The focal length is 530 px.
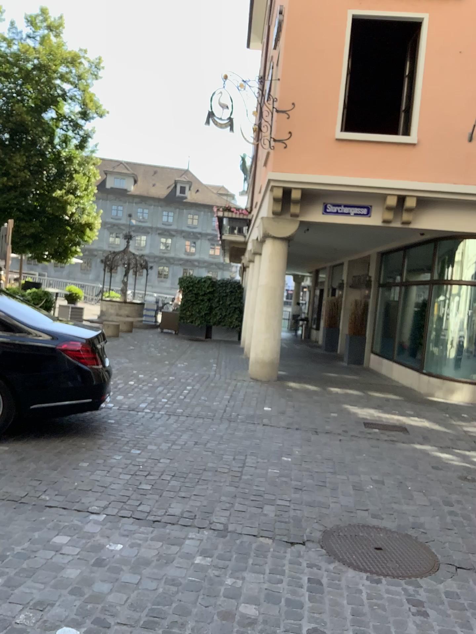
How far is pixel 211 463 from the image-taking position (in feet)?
15.3

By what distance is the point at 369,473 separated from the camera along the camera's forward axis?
469 cm

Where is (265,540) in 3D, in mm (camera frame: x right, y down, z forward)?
(163, 1401, 3316)

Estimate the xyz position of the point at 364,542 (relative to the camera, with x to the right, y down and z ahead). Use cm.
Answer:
(81, 147, 344)

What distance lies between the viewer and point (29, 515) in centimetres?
339

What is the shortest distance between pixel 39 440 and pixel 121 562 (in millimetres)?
2347

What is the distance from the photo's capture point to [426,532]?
3668 millimetres

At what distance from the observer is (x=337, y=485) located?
4.36 m

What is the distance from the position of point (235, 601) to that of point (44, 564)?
103 cm

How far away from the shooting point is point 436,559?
3.28 meters

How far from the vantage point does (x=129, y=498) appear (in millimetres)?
3793

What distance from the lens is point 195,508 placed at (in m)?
3.71

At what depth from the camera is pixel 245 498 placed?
3.96 meters

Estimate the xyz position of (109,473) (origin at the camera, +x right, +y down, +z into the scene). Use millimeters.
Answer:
(-1036, 1260, 4246)
